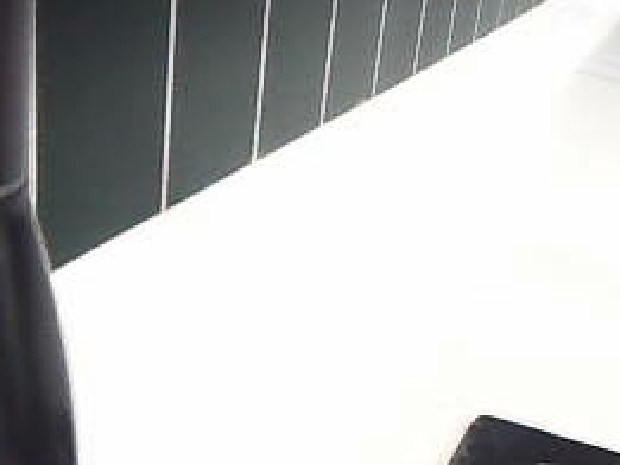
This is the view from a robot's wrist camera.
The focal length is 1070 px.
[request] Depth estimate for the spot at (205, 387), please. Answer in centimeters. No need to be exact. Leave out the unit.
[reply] 39
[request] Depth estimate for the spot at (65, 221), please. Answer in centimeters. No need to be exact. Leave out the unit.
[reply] 34
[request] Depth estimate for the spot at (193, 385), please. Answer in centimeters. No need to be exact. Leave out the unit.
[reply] 39
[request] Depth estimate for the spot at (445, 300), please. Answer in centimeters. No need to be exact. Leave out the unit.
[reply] 50
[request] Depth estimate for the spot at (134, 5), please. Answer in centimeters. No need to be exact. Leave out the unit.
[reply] 35
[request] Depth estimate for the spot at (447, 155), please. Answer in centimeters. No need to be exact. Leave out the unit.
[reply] 72
